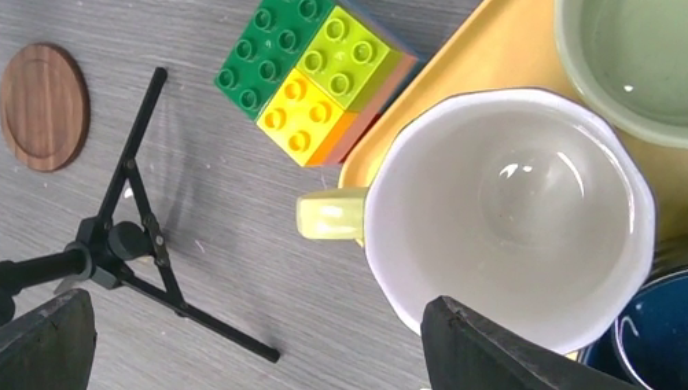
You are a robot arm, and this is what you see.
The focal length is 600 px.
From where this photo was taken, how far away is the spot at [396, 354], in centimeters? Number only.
32.3
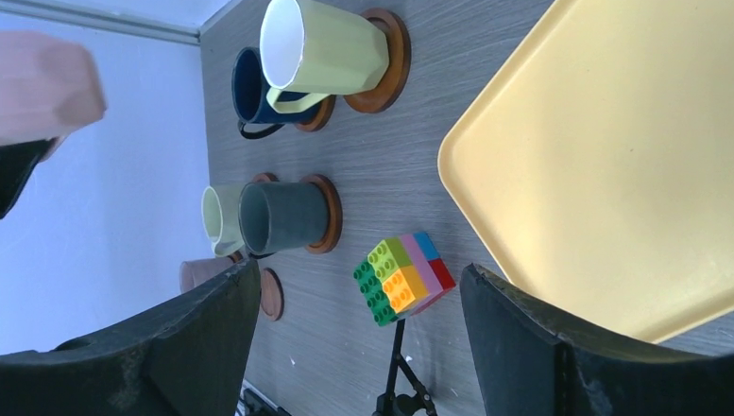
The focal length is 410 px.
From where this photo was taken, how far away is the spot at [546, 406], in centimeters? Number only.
7.8
